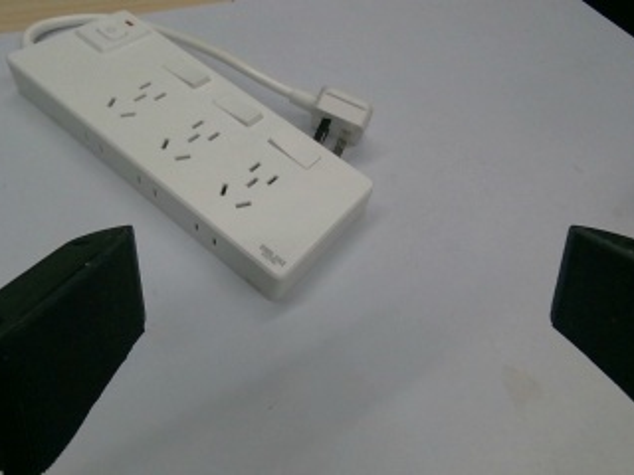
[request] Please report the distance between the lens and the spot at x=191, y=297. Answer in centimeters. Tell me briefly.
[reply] Its depth is about 21 cm.
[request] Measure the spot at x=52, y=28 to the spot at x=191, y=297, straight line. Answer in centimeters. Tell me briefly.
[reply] Around 23 cm.
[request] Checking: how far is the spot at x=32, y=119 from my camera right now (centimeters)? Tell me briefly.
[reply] Its depth is about 26 cm.
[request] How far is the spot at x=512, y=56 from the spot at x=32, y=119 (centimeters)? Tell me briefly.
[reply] Approximately 39 cm.
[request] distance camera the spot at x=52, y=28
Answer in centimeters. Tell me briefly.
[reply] Its depth is about 30 cm.
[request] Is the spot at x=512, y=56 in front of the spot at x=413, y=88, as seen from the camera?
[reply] Nope.
